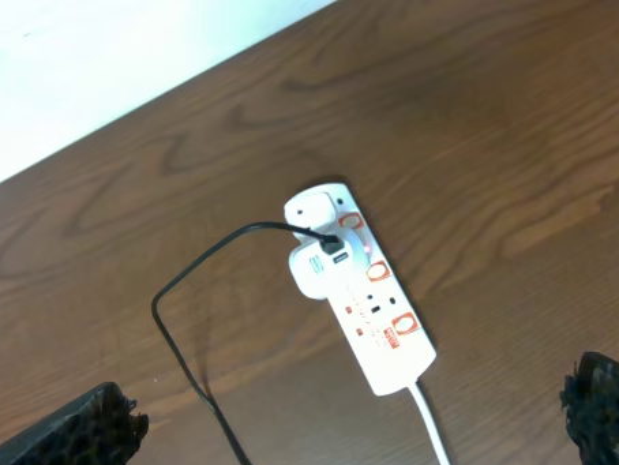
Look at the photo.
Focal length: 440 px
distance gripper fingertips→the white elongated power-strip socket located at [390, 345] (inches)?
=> roughly 12.2 in
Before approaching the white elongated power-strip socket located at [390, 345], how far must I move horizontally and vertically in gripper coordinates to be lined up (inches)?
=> right by 1.9 in, then down by 7.0 in
